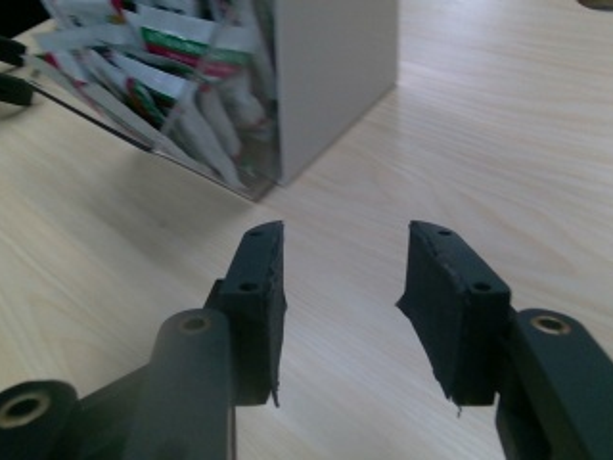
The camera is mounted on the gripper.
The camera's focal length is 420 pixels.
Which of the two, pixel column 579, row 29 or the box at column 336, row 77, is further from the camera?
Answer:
pixel column 579, row 29
